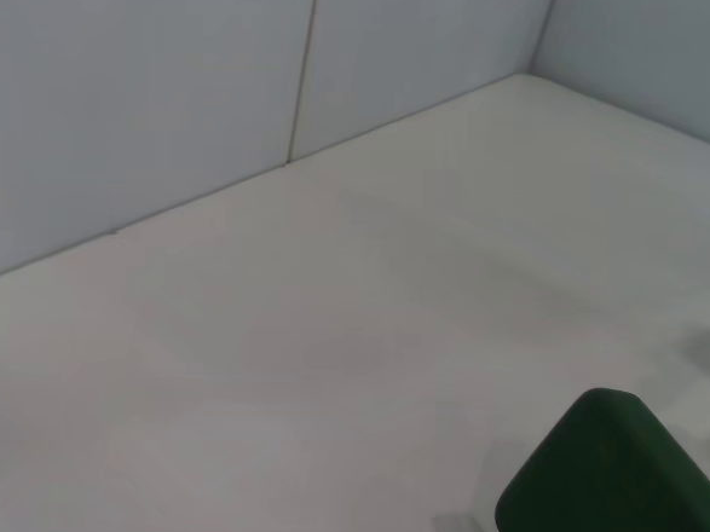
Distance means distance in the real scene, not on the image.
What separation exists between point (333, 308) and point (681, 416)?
0.171 metres

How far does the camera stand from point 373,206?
454mm

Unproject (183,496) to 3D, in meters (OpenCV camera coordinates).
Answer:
(-0.059, 0.080, 0.255)

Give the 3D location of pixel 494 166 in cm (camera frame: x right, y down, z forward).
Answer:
(10.2, -7.4, 54.4)

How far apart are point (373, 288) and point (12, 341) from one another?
170 mm

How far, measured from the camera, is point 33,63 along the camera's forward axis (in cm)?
28.9

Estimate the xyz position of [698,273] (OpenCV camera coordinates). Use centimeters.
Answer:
(21.6, 0.5, 47.1)

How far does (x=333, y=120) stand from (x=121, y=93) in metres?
0.185

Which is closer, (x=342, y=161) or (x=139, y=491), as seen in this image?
(x=139, y=491)

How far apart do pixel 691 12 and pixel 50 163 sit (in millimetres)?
572

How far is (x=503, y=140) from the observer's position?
0.588m

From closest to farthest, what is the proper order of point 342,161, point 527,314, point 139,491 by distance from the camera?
point 139,491 → point 527,314 → point 342,161

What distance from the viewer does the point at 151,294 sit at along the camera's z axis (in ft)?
1.118

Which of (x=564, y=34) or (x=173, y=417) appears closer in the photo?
(x=173, y=417)

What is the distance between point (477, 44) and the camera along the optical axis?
0.624 m

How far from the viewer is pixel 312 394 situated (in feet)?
1.013

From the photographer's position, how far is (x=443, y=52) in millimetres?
579

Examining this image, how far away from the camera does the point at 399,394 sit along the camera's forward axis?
1.049ft

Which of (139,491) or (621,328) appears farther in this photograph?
(621,328)

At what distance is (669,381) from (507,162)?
23.1 cm

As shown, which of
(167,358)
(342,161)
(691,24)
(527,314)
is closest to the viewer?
(167,358)

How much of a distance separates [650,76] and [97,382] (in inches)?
23.41

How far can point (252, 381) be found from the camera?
12.12 inches
